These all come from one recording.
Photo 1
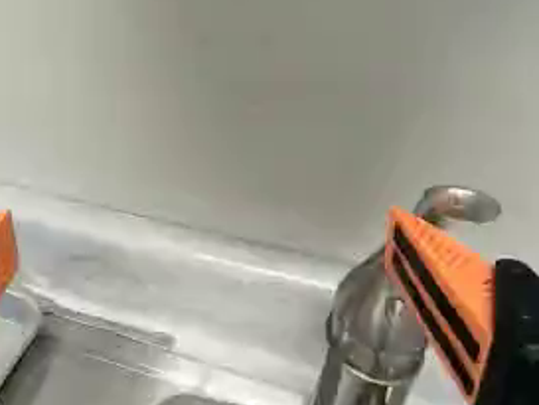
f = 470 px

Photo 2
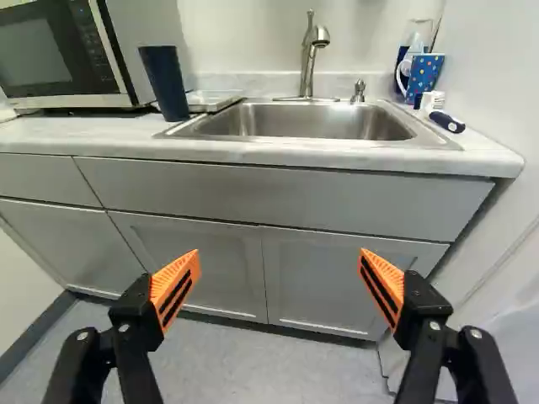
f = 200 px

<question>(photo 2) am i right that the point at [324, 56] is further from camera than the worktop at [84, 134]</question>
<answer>Yes.</answer>
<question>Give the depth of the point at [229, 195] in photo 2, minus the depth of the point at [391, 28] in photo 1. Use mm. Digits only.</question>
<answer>199</answer>
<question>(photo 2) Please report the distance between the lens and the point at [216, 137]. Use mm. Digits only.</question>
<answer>436</answer>
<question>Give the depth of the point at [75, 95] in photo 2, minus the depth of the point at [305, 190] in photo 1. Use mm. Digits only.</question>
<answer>225</answer>
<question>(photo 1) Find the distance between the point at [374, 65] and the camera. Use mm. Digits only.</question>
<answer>275</answer>
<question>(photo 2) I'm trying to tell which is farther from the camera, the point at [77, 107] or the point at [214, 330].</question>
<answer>point at [214, 330]</answer>
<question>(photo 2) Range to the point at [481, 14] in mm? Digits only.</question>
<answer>434</answer>
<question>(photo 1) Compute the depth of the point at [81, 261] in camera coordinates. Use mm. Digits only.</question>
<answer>406</answer>
